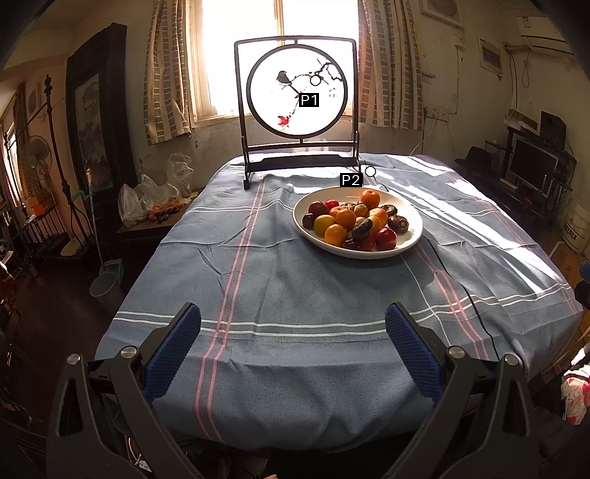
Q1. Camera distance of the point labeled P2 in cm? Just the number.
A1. 71.7

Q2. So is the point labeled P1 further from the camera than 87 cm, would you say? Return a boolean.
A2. False

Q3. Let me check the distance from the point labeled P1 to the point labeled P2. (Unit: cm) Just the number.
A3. 35.4

